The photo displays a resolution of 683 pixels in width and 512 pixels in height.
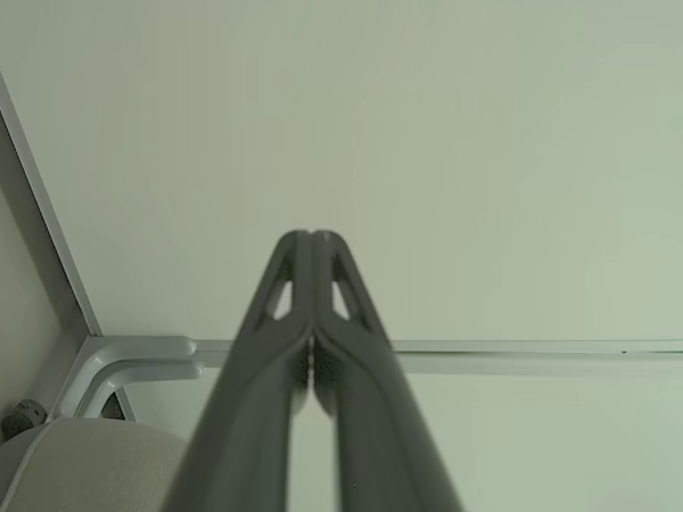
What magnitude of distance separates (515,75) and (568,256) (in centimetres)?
26.3

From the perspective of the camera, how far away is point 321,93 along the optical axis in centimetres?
66.7

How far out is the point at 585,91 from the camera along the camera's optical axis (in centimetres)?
65.2

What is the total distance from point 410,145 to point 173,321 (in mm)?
474

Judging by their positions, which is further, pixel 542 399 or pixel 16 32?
pixel 542 399

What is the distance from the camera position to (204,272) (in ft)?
2.727

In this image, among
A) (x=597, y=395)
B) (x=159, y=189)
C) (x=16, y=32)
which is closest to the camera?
(x=16, y=32)

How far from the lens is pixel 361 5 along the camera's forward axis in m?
0.612

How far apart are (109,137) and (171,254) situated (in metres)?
0.194

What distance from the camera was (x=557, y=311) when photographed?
0.816 m

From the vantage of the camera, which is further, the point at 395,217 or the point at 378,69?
the point at 395,217

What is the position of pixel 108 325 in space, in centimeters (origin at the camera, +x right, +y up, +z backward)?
(-38.5, -11.5, -88.5)

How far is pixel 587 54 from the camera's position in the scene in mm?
628

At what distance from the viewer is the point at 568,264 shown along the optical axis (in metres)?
0.773

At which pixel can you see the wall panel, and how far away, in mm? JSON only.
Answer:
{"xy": [476, 55], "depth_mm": 635}

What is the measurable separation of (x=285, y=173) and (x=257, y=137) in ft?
0.201

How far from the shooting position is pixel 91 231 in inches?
30.76

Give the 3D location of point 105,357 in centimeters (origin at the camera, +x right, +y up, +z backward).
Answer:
(-39.8, -17.2, -90.0)
